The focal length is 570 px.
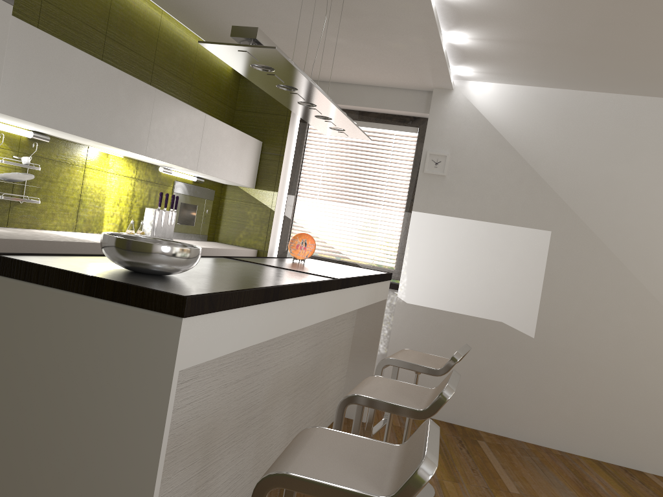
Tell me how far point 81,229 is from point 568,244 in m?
3.50

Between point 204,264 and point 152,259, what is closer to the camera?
point 152,259

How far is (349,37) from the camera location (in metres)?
3.85

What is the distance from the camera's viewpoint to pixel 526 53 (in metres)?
3.84

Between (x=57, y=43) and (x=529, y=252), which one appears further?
(x=529, y=252)

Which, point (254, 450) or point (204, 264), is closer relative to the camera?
point (204, 264)

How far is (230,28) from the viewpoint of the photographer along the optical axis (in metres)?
4.10

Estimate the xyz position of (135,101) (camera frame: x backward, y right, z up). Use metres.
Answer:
(-3.44, -1.17, 0.88)

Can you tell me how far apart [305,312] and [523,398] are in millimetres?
2768

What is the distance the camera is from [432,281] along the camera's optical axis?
4.69 m

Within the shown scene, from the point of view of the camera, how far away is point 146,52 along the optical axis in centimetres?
397

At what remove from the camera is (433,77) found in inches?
175

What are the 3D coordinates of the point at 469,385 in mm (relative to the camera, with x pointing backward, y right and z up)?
(-4595, 1106, -1096)

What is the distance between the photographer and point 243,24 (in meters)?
3.95

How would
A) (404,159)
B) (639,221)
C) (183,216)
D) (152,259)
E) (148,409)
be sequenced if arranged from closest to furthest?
(148,409) → (152,259) → (639,221) → (183,216) → (404,159)

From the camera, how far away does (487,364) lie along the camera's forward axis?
4563 millimetres

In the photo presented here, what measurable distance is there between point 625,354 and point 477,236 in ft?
4.57

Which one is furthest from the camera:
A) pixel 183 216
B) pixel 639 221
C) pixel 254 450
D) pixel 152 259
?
pixel 183 216

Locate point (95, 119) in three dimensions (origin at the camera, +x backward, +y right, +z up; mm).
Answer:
(-3138, -1290, 706)

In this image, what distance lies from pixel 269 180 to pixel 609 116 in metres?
2.84

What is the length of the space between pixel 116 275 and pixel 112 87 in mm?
1951

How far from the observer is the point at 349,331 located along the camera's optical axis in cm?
419

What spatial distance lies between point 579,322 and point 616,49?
199 centimetres
